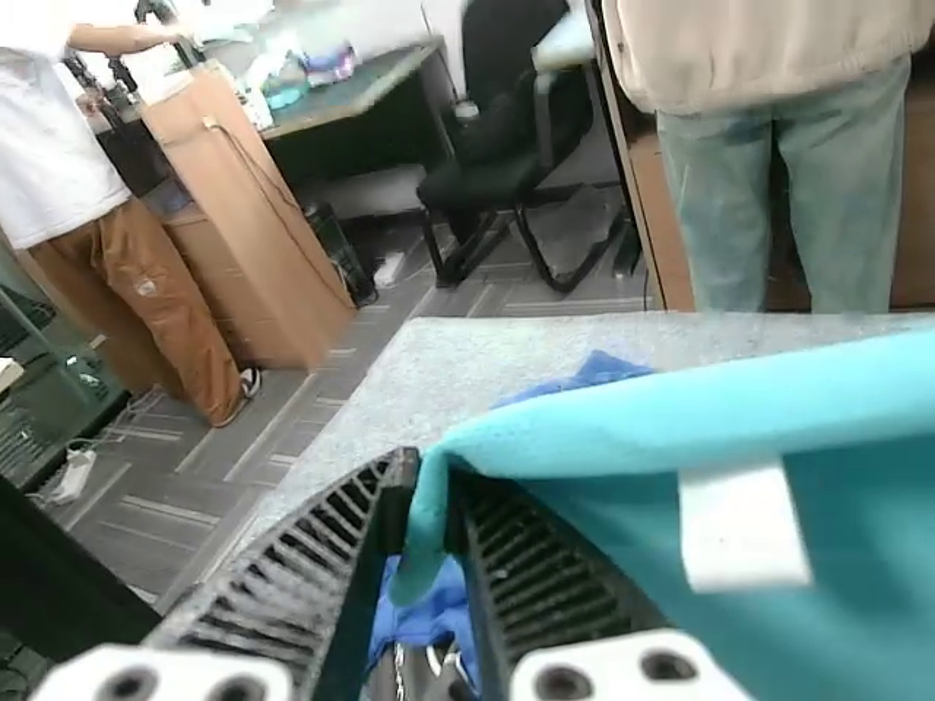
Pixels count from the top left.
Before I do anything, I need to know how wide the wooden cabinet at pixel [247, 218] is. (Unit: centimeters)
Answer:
Probably around 38.5 cm.
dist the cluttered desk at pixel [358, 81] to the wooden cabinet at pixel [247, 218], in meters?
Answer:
The distance is about 0.597 m.
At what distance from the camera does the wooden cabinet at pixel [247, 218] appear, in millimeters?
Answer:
I'd estimate 2085 mm.
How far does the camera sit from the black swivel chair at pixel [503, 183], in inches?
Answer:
Close to 76.5 in.
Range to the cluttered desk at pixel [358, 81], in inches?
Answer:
It's about 87.2 in away.
